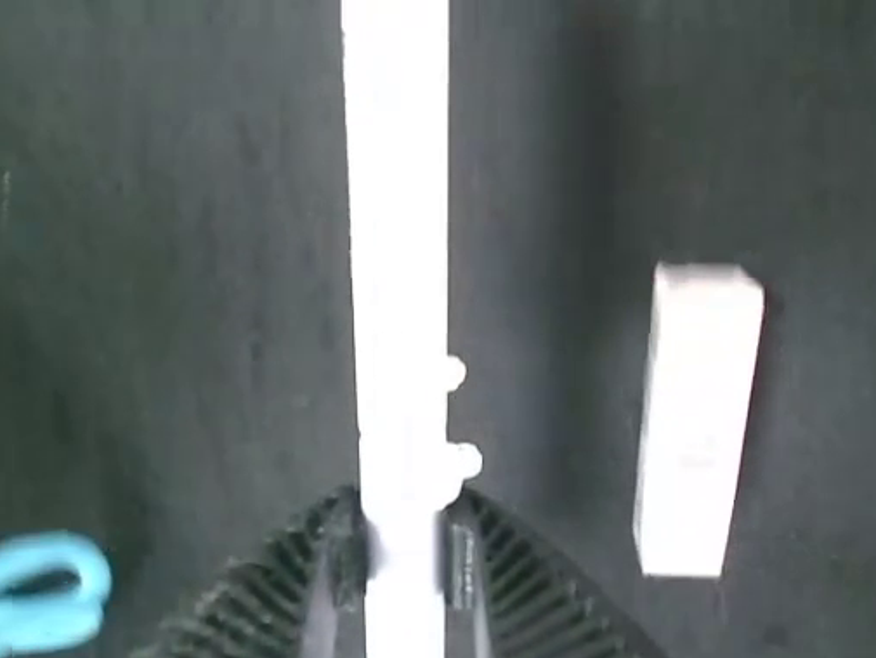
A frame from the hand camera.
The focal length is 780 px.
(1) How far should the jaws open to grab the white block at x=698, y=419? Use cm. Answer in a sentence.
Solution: For the white block at x=698, y=419, the width is 1.9cm.
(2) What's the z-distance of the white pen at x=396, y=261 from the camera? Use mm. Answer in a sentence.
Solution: The distance between the lens and the white pen at x=396, y=261 is 109mm.
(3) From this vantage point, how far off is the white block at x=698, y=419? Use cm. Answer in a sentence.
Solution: Seen from the camera, the white block at x=698, y=419 lies at a depth of 14.7cm.
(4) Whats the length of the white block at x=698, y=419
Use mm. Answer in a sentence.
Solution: The longest side of the white block at x=698, y=419 is approximately 62mm.
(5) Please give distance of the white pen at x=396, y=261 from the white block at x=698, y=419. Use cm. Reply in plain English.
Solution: Straight-line distance, the white pen at x=396, y=261 to the white block at x=698, y=419: 7.0cm.
